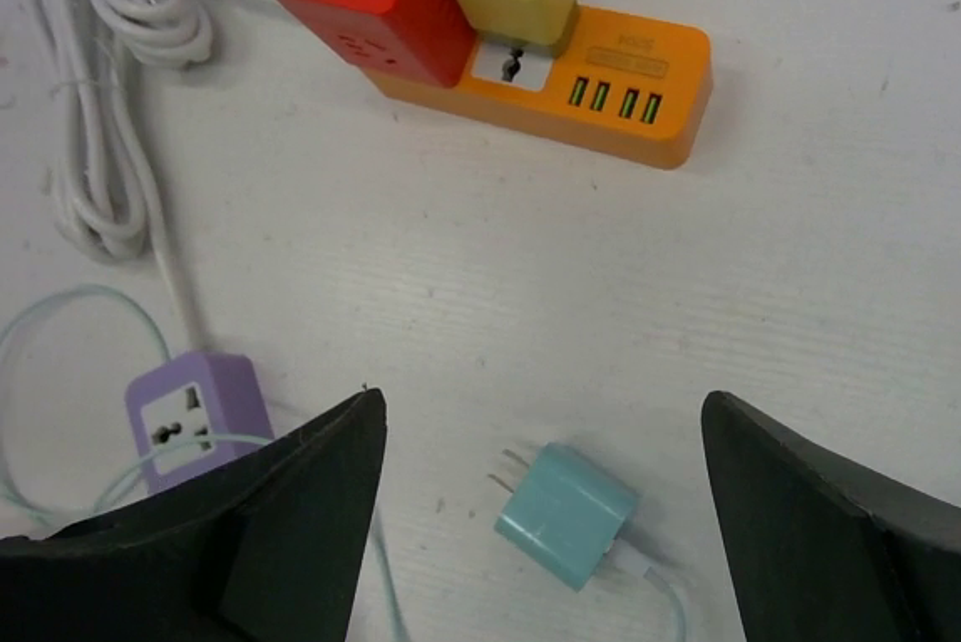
To approach the purple socket strip from the side facing the plug, do I come in from the left or right, in the camera view?
Right.
Suppose the plug is rotated so it points at the purple socket strip. Does it then point right or left in the camera's view?
Left.
